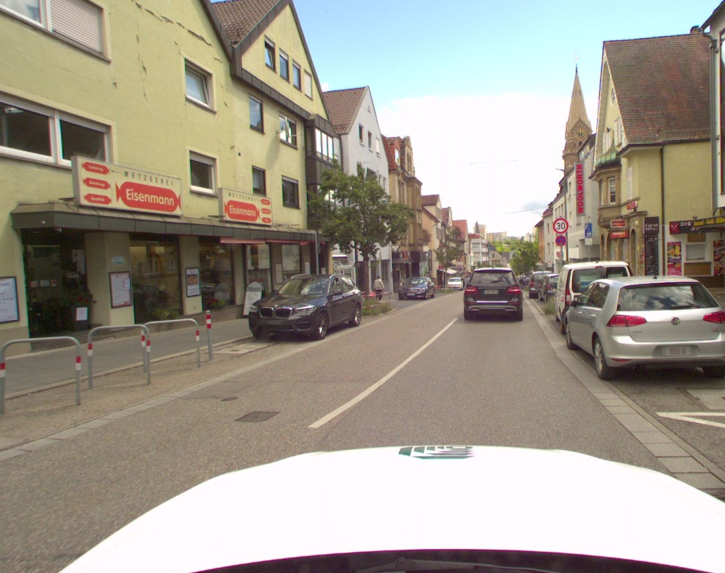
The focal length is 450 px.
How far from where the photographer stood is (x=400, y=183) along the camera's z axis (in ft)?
135

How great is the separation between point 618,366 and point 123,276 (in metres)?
11.7

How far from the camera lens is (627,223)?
21838 millimetres

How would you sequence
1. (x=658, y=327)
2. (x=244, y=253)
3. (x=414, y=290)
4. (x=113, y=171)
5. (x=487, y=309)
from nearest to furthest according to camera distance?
(x=658, y=327), (x=113, y=171), (x=487, y=309), (x=244, y=253), (x=414, y=290)

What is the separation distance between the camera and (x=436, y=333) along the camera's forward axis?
11820 mm

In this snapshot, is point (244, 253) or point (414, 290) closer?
point (244, 253)

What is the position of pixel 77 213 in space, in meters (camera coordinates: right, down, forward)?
(-5.66, -1.48, 10.19)

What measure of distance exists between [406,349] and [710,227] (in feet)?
55.2

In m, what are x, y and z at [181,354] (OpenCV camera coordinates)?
(-3.66, 1.39, 10.19)

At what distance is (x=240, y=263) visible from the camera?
1741cm

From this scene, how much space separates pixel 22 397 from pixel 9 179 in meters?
5.18

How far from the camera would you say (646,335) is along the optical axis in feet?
18.1

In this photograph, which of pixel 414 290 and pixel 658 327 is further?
pixel 414 290

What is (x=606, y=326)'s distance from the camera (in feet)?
19.4

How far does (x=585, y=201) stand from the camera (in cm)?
3180

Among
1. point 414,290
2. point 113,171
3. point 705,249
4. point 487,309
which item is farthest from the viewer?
point 414,290

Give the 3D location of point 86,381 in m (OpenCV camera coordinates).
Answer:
(-4.22, 1.46, 7.91)

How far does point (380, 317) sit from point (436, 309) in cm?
349

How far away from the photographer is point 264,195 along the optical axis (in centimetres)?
1714

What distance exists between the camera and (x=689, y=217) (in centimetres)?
1941

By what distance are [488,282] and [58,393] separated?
10.4 metres

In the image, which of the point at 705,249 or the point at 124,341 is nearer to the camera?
the point at 124,341

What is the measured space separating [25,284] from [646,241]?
22.5 meters
